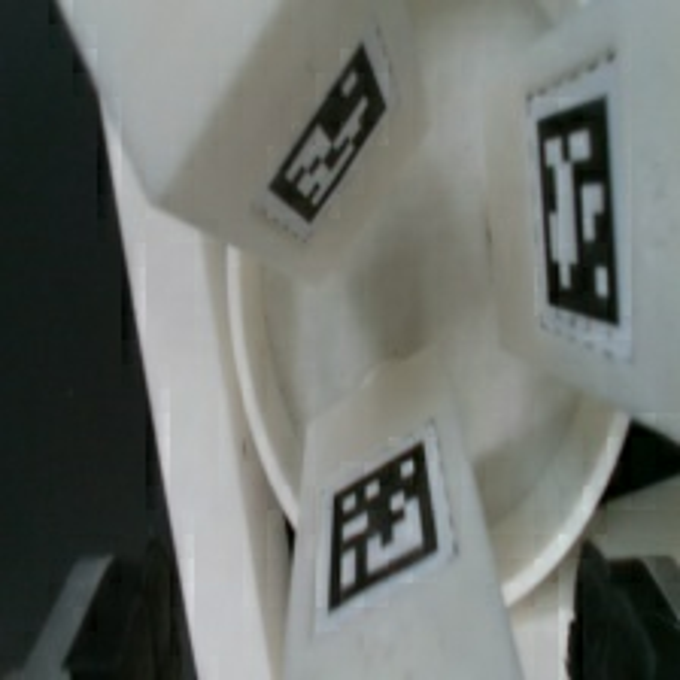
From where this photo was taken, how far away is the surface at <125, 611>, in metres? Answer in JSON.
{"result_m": 0.072}
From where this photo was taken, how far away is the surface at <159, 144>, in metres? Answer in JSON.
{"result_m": 0.061}
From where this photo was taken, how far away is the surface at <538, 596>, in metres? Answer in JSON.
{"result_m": 0.123}
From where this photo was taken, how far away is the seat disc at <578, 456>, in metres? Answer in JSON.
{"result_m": 0.123}
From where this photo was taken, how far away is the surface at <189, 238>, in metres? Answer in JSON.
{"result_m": 0.122}
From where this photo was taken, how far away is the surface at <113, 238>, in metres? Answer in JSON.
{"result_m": 0.156}
